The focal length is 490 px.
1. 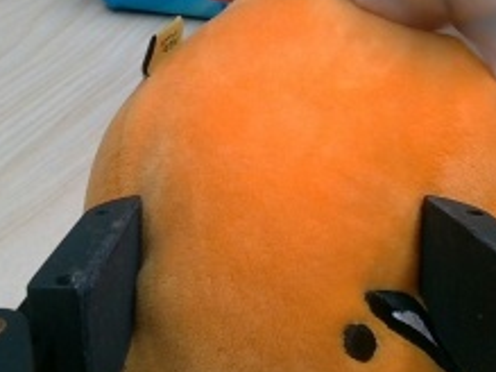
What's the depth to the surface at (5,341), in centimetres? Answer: 5.9
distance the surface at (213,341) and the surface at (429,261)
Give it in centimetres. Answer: 4.1
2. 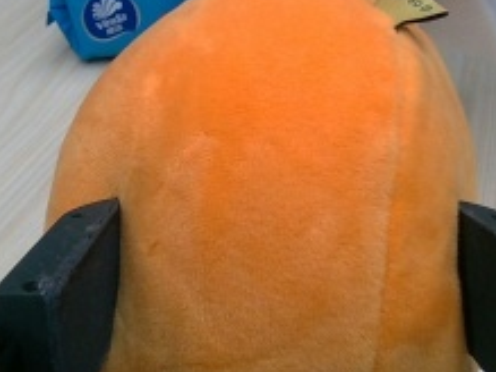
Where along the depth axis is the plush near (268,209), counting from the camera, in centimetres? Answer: 7.7
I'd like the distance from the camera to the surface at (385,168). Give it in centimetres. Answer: 8.0
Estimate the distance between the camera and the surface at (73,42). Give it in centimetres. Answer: 31.1
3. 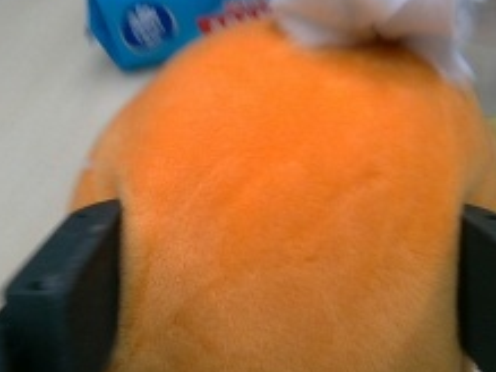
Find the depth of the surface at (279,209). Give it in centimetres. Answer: 8.1
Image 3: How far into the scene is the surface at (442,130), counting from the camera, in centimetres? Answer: 10.4
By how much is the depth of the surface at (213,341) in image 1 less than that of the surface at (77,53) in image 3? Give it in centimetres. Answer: 28.8
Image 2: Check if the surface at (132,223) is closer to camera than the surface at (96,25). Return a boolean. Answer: true
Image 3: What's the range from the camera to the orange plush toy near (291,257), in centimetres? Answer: 7.9
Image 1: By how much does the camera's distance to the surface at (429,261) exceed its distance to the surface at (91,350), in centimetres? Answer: 2.3
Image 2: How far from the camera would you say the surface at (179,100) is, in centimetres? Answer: 8.8
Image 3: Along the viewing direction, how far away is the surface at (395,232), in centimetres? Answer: 8.1
